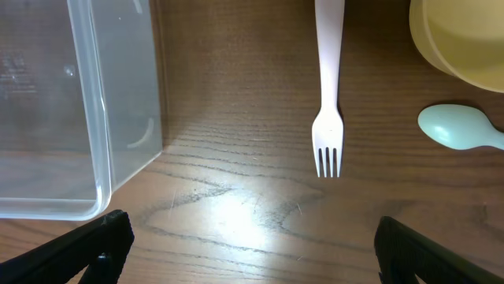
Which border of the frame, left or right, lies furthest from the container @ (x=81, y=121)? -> Right.
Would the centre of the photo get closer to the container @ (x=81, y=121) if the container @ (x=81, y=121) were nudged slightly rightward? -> Yes.
